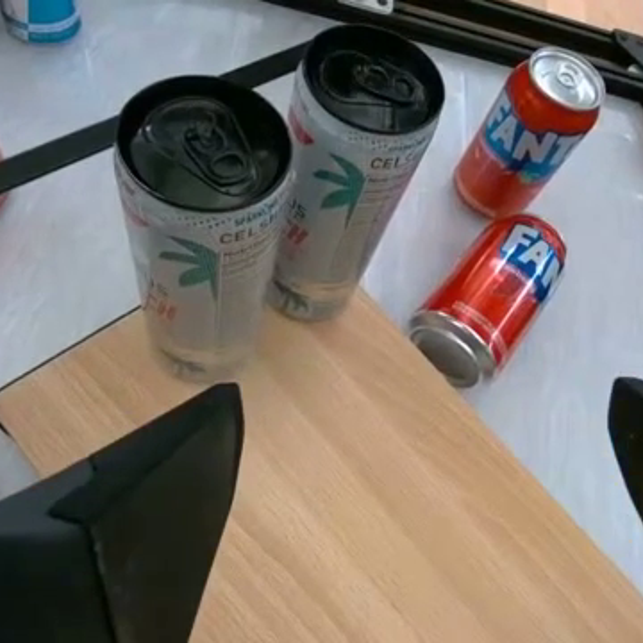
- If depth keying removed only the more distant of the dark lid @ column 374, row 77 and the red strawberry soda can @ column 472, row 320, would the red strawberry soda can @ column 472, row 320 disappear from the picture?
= yes
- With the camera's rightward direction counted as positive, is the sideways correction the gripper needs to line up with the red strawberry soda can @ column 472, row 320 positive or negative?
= positive
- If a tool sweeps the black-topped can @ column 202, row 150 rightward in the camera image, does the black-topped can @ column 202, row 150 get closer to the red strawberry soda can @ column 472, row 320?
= yes
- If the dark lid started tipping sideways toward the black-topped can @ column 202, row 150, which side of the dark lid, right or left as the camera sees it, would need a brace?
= left
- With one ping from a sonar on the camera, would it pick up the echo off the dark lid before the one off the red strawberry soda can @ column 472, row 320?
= yes
